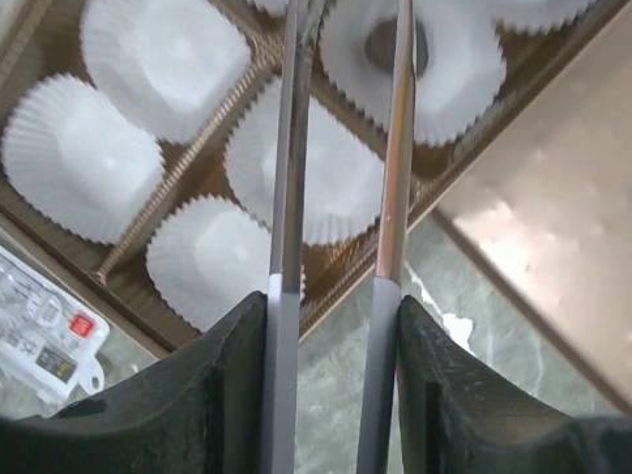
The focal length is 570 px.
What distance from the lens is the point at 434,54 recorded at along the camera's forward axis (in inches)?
10.92

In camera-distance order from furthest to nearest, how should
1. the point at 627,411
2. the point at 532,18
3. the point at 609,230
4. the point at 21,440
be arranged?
the point at 627,411
the point at 609,230
the point at 532,18
the point at 21,440

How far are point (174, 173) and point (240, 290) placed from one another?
3.14 inches

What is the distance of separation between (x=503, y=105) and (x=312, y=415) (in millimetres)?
227

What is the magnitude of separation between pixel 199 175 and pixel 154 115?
0.042m

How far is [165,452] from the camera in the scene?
0.066 meters

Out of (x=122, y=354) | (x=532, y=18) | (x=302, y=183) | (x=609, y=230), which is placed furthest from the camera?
(x=122, y=354)

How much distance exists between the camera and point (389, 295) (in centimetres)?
12.6

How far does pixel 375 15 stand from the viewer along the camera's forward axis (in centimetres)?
26.8

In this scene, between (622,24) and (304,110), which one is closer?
(304,110)

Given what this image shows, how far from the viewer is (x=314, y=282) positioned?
31.0 cm

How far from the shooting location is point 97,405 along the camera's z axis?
3.15 inches

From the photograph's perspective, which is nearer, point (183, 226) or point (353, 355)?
point (183, 226)

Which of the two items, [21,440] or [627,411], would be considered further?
[627,411]

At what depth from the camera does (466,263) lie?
312 millimetres

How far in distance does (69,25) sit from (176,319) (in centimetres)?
16.3

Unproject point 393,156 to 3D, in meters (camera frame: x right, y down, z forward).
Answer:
(0.019, -0.020, 0.136)

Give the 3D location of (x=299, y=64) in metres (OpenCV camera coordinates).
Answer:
(-0.004, -0.044, 0.146)

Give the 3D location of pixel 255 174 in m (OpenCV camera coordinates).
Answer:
(-0.031, -0.033, 0.301)

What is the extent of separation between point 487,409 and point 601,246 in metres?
0.256

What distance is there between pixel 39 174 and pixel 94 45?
7.8 centimetres

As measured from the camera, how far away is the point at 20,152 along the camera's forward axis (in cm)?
31.7

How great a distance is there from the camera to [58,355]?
38.5 centimetres
